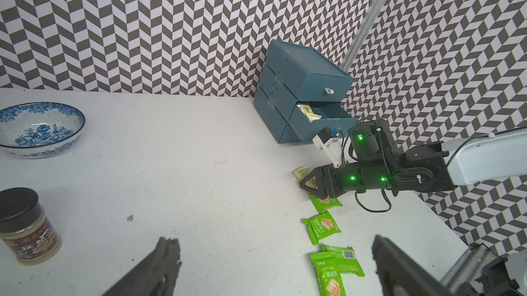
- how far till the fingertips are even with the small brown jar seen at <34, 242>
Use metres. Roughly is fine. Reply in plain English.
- Ignoring sideways offset, the small brown jar seen at <34, 242> is ahead of the fingertips along the gripper's axis by 0.10 m.
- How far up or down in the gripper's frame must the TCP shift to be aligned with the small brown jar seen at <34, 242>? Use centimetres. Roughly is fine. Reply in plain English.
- The up/down offset of the small brown jar seen at <34, 242> from the tool axis, in the gripper frame, is 14 cm down.
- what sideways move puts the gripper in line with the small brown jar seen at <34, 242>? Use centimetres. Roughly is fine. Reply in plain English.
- Measured left/right from the fingertips, the small brown jar seen at <34, 242> sits 28 cm left.
